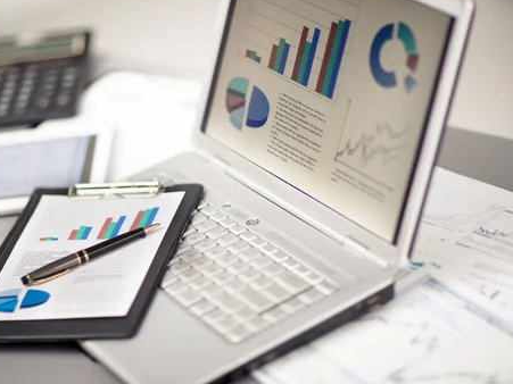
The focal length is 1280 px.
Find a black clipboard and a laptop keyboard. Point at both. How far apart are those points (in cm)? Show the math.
Black clipboard: at (73, 325), depth ~ 125.2 cm
Laptop keyboard: at (238, 277), depth ~ 128.5 cm
Offset in the image plane ~ 16.8 cm
Depth offset = 128.5 - 125.2 = 3.3 cm
Total distance = sqrt(offset in the image plane**2 + depth offset**2) = sqrt(16.8**2 + 3.3**2) = 17.1 cm
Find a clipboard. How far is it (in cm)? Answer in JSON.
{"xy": [46, 227], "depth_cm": 140.6}
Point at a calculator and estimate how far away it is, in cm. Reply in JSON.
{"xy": [22, 81], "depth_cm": 177.7}
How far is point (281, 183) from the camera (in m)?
1.38
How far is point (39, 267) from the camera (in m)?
1.33
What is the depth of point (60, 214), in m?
1.43
